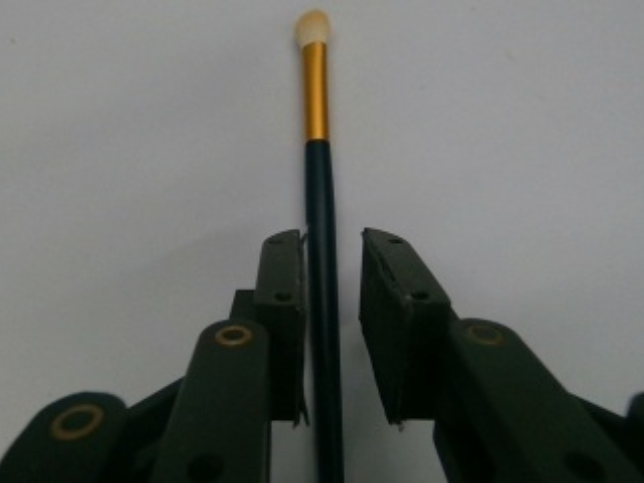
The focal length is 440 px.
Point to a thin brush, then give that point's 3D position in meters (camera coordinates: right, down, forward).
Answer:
[316,180], at (-0.002, -0.017, 0.123)

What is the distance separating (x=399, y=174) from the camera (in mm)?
130

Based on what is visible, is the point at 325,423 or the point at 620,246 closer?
the point at 325,423

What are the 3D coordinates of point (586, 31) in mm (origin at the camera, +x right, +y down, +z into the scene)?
(86, -69, 150)

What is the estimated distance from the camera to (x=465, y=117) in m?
0.14

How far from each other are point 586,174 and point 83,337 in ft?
0.49

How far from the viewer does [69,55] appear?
0.454 ft

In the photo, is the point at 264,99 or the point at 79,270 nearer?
the point at 79,270

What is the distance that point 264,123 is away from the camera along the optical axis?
0.13m

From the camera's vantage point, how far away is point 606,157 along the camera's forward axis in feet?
0.44

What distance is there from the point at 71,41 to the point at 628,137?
7.08 inches

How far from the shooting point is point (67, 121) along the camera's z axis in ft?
0.43

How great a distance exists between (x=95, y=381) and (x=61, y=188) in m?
0.06

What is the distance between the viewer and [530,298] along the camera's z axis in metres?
0.12

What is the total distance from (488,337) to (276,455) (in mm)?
54

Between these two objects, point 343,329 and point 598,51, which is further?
point 598,51

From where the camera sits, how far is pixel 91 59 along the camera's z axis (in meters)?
0.14

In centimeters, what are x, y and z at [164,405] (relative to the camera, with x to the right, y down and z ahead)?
(-2.4, 2.5, 6.4)
